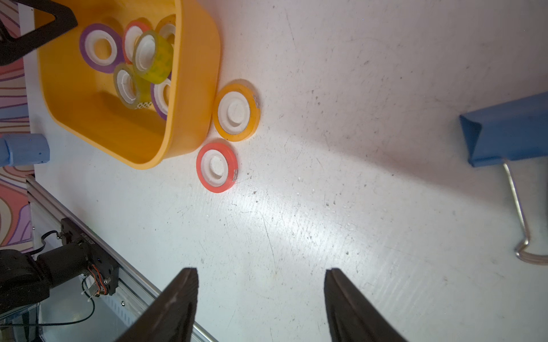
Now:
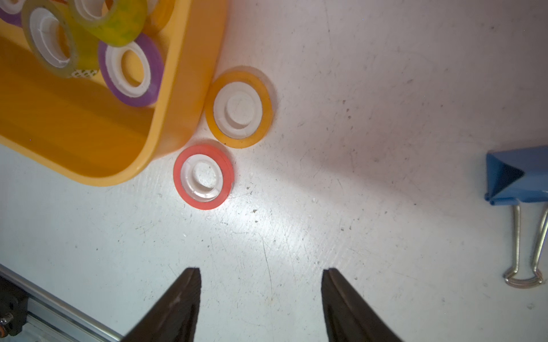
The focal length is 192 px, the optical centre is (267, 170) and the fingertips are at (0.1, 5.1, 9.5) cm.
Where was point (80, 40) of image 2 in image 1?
[140, 84]
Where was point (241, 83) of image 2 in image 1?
[234, 92]
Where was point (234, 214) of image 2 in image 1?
[240, 196]
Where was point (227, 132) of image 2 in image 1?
[228, 130]
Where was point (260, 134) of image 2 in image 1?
[252, 129]
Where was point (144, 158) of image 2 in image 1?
[165, 147]
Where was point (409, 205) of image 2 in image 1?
[387, 176]
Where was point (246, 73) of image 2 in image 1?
[238, 84]
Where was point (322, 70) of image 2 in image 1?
[292, 70]
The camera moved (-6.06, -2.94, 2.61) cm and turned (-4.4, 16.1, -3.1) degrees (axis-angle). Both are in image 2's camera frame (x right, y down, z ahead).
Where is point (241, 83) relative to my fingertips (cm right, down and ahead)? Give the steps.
In image 1: (234, 92)
Lens distortion: small
Without the rotation = (234, 92) rotated by (4.4, -16.1, 3.1) degrees = (177, 62)
Disparity in x = 177 − 241 = -64 px
Pixels from centre = 177 − 267 = -90 px
Depth = (focal length × move right − pixels from centre × move ahead) ÷ disparity = (192 × (-6.06) − (-90) × 2.61) ÷ (-64) = (-1163.52 − (-234.9)) ÷ (-64) = -928.62 ÷ (-64) = 14.5 cm
Right of the camera ≈ -1.9 cm
Down from the camera ≈ -6.2 cm
From the fingertips = (right, down, depth) − fingertips = (-1.9, -6.2, 14.5) − (0.1, 5.1, 9.5) = (-2.0, -11.3, 5.0) cm
If I closed now, would that point be between the fingertips? no
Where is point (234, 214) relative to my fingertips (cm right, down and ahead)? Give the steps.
In image 1: (240, 196)
Lens distortion: small
Without the rotation = (240, 196) rotated by (4.4, -16.1, 3.1) degrees = (180, 179)
Disparity in x = 180 − 234 = -54 px
Pixels from centre = 180 − 267 = -87 px
Depth = (focal length × move right − pixels from centre × move ahead) ÷ disparity = (192 × (-6.06) − (-87) × 2.61) ÷ (-54) = (-1163.52 − (-227.07)) ÷ (-54) = -936.45 ÷ (-54) = 17.3 cm
Right of the camera ≈ -2.9 cm
Down from the camera ≈ 3.7 cm
From the fingertips = (right, down, depth) − fingertips = (-2.9, 3.7, 17.3) − (0.1, 5.1, 9.5) = (-3.0, -1.4, 7.8) cm
If I closed now, would that point be between the fingertips? no
